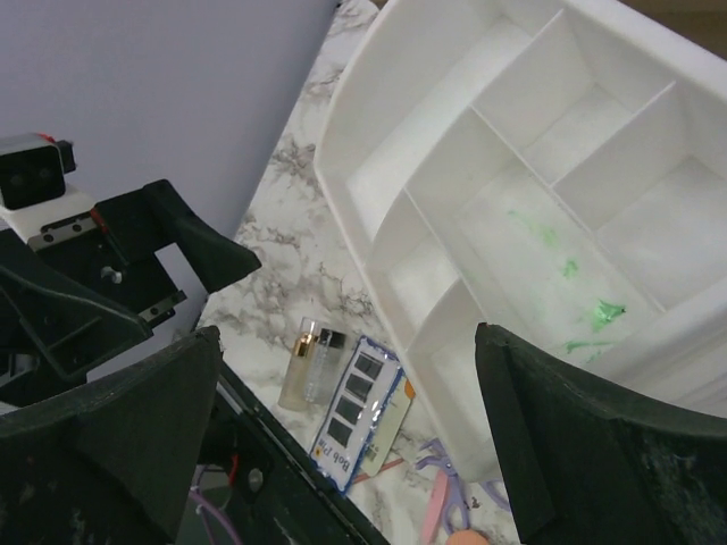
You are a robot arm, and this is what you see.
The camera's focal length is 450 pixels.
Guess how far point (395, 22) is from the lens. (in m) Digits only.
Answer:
0.254
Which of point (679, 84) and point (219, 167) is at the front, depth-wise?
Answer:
point (679, 84)
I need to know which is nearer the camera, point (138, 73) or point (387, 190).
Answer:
point (387, 190)
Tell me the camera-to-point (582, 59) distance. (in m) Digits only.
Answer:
0.204
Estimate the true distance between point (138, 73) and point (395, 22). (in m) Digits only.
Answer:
0.580
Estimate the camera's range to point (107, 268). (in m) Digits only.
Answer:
0.324
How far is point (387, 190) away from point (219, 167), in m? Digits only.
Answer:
0.601
